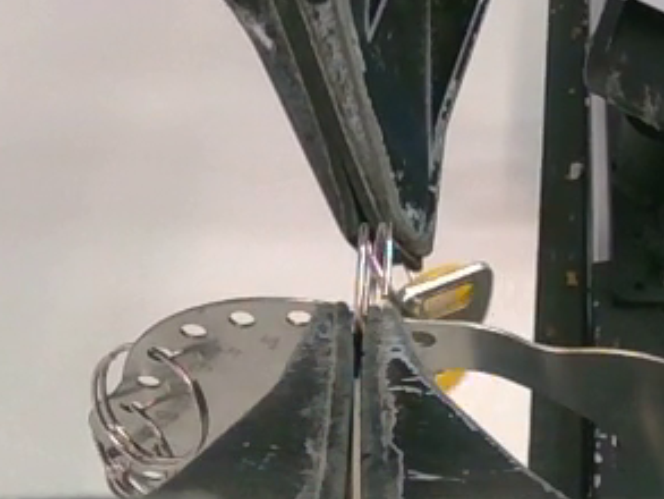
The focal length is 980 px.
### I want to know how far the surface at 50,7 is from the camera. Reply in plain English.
I'd estimate 854mm.

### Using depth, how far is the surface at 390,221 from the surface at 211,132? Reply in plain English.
Close to 580mm.

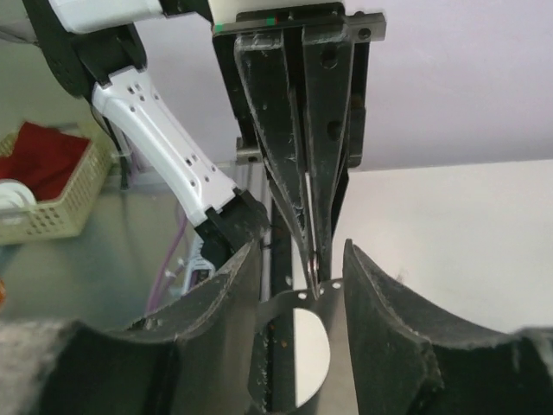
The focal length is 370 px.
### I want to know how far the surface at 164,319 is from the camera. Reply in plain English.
I'd estimate 77mm.

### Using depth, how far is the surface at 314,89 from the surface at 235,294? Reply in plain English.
Close to 106mm.

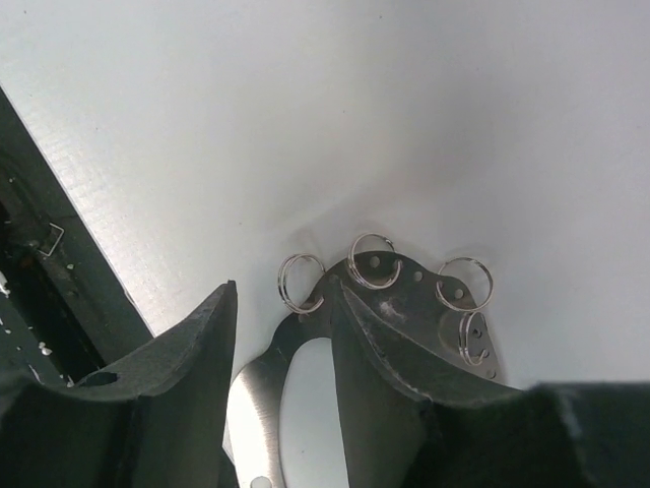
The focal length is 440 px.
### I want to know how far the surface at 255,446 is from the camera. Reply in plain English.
I'd estimate 182mm.

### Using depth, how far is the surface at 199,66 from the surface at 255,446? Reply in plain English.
Close to 155mm.

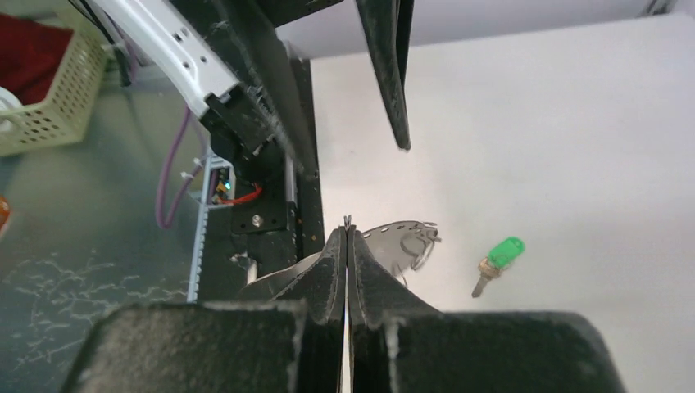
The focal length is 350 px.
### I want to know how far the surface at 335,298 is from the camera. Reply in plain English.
I'd estimate 79mm.

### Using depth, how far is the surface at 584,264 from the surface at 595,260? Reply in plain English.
Close to 14mm.

